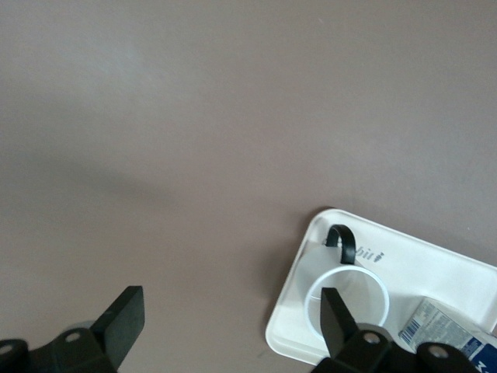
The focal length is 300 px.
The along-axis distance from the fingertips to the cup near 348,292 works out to 9.1 inches.
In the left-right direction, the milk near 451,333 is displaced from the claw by 9.8 inches to the right.
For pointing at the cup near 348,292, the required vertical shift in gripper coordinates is down.
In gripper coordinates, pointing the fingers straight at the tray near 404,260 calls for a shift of 8.8 inches to the right and 2.3 inches down.
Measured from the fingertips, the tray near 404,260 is 13.2 inches away.
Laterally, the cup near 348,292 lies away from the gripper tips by 5.5 inches to the right.
